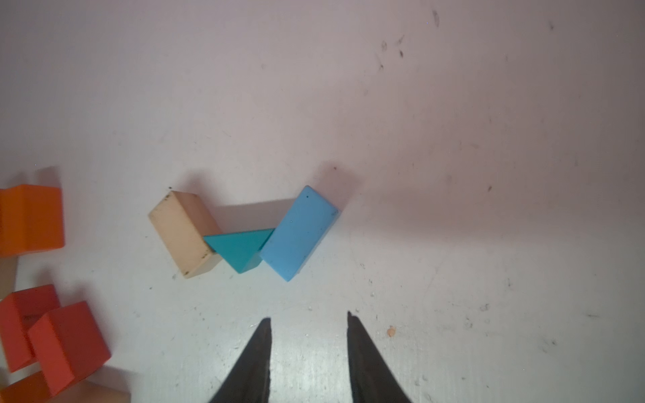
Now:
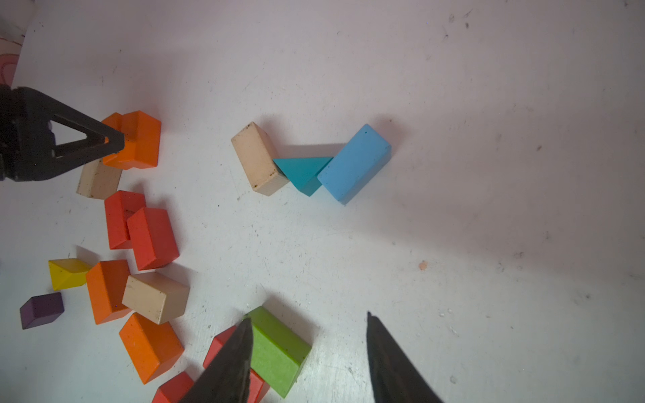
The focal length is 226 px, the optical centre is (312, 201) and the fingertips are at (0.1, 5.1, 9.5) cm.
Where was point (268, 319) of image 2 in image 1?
out of view
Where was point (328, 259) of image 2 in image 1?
[289, 337]
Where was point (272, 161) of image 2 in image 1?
[203, 240]
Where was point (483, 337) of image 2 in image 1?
[462, 401]
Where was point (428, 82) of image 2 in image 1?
[370, 121]
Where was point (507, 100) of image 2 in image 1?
[452, 137]
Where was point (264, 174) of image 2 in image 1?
[196, 257]
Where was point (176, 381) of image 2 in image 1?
out of view
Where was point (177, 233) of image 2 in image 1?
[104, 329]
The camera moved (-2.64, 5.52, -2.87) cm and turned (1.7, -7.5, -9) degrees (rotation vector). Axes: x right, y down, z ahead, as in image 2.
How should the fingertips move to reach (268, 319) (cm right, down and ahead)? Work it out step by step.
Match in image 1: out of view, so can't triangulate
Depth by eye: about 20.4 cm
Right of the camera: about -4.0 cm
Down from the camera: about 10.0 cm
Offset = (right, down, depth) - fingertips = (-4.0, 10.0, 20.4) - (0.1, 5.1, 9.5) = (-4.1, 4.9, 10.9) cm
Between the fingers? no
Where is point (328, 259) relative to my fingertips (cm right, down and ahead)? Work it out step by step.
Match in image 1: (289, 337)
Lens distortion: small
Corrected for the turn = (289, 337) rotated by (-1.7, 7.5, 9) degrees = (297, 342)
Parallax in y = 342 - 259 = 83 px
Pixels from centre = 342 - 201 = 141 px
Depth = (focal length * move down - pixels from centre * move ahead) / parallax = (226 * 5.52 - 141 * (-2.87)) / 83 = (1247.52 - (-404.67)) / 83 = 1652.19 / 83 = 19.9 cm
Right of the camera: about 1.4 cm
Down from the camera: about 4.8 cm
Offset = (right, down, depth) - fingertips = (1.4, 4.8, 19.9) - (0.1, 5.1, 9.5) = (1.3, -0.3, 10.4) cm
Between the fingers? no
